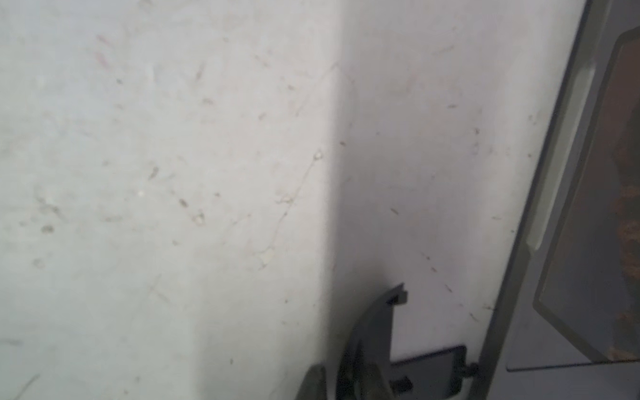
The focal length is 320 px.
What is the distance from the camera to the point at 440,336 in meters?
0.11

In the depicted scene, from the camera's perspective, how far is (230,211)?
0.08 metres

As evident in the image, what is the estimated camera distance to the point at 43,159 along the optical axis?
67 mm

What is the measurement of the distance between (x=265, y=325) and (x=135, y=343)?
0.101 feet

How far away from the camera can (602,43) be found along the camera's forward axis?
0.09 metres

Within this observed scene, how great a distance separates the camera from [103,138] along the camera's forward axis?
0.07 m

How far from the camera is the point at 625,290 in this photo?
0.12m

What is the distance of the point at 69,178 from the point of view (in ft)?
0.23

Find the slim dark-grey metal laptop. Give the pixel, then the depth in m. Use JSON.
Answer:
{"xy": [581, 200], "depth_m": 0.102}

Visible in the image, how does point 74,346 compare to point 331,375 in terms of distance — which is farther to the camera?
point 331,375

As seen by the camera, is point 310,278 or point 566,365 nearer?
point 310,278

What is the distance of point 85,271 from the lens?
7.4 cm

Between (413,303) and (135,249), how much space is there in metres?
0.08

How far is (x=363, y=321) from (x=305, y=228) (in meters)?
0.03

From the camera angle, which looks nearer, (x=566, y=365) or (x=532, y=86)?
(x=532, y=86)

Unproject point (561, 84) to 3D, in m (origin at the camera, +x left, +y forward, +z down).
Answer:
(-0.076, 0.096, -0.034)

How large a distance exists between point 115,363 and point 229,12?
0.263 feet

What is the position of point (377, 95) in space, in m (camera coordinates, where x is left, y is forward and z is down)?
(-0.015, 0.082, -0.025)
